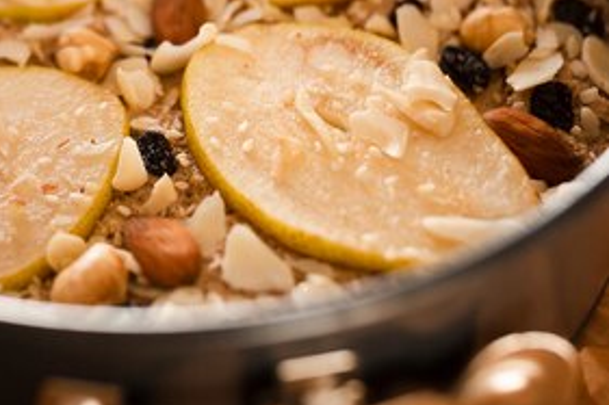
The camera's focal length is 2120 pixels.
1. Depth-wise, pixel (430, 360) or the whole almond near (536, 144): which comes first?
Pixel (430, 360)
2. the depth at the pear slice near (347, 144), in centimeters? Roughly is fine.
42 cm
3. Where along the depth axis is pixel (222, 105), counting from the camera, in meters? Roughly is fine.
0.43 m
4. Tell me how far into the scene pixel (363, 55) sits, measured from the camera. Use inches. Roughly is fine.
18 in
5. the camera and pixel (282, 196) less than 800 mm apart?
Yes
